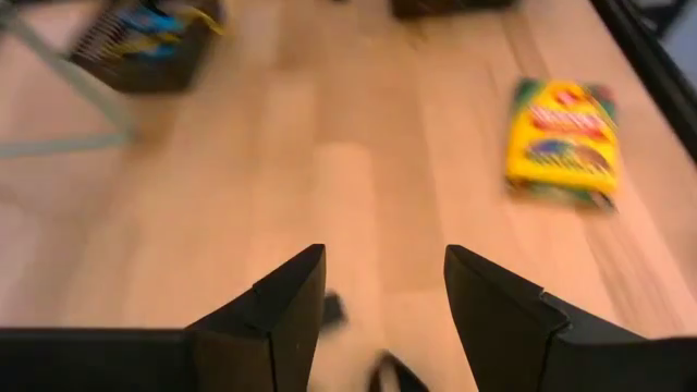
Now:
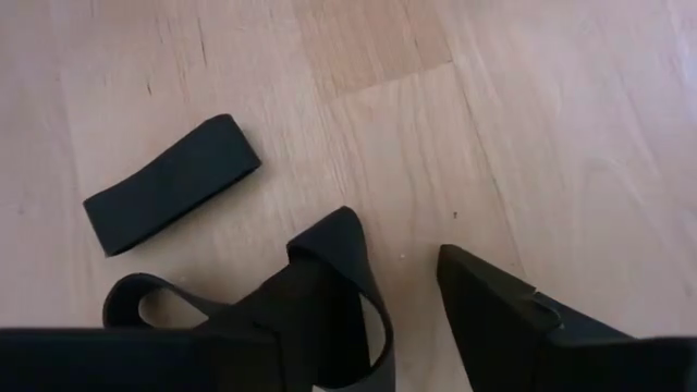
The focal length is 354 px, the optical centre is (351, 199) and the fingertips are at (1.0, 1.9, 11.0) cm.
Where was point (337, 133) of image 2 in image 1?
[387, 312]
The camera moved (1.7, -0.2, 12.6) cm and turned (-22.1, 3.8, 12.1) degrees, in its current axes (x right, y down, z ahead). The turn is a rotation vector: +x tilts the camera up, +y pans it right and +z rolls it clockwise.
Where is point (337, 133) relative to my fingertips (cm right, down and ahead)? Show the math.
Same point in image 1: (387, 312)
Lens distortion: small
With the camera's turn undone = (387, 312) rotated by (22.1, -3.8, -12.1) degrees = (370, 165)
Shift in x = 370 - 337 = 33 px
Pixels from centre = 370 - 351 = 19 px
Depth = (focal length × move right - pixels from centre × move ahead) / shift = (354 × 1.7 - 19 × 12.6) / 33 = (601.8 - 239.4) / 33 = 362.4 / 33 = 11.0 cm
Right of the camera = (x - centre x) × depth / focal length = (337 - 351) × 11.0 / 354 = -0.4 cm
Down from the camera = (y - centre y) × depth / focal length = (133 - 199) × 11.0 / 354 = -2.1 cm
Offset = (right, down, depth) - fingertips = (-0.4, -2.1, 11.0) - (1.0, 1.9, 11.0) = (-1.4, -4.0, 0.0) cm
Between the fingers? no
